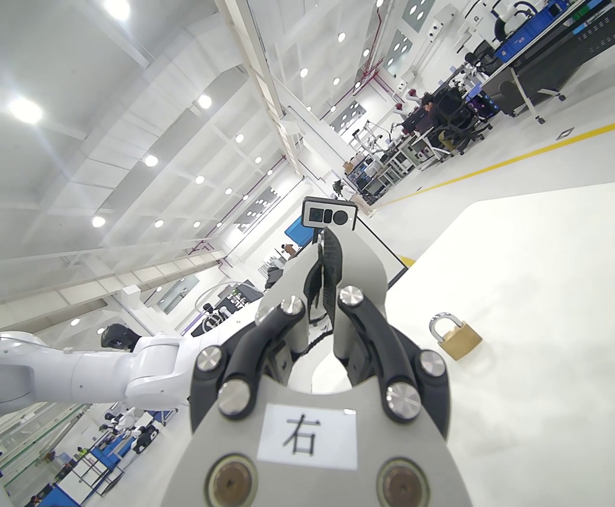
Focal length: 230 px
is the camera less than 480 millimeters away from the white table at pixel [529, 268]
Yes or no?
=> Yes.
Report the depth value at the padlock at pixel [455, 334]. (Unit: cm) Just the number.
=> 28.1
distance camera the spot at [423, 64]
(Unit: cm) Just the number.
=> 571.2
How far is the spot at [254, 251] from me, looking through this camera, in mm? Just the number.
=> 7012
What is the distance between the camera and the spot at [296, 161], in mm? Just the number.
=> 6696
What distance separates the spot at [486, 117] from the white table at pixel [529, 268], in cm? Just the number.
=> 515.1
